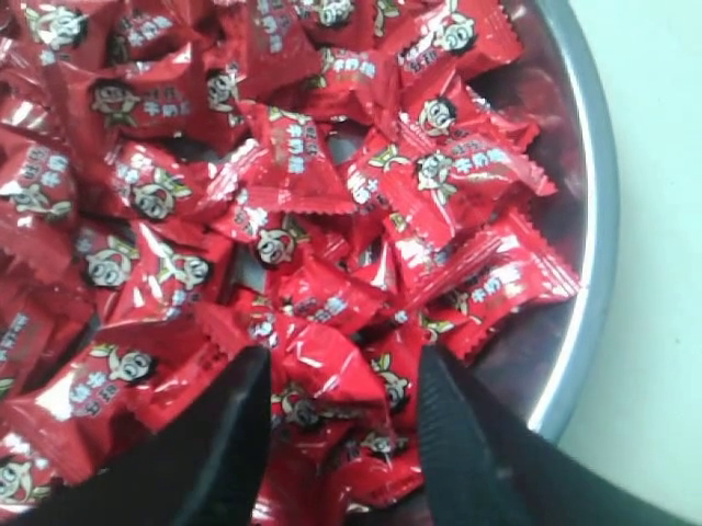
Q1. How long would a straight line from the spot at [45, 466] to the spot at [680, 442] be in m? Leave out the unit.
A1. 0.183

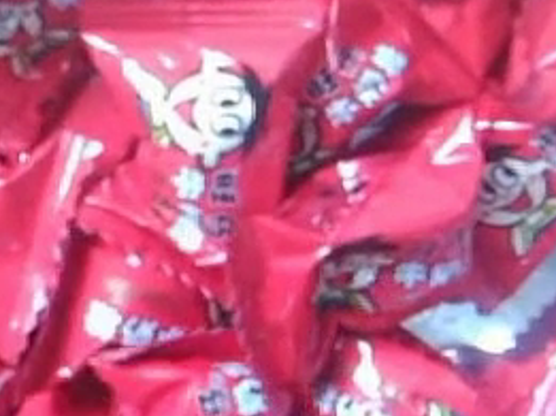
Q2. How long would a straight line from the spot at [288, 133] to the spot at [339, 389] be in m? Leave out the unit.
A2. 0.033

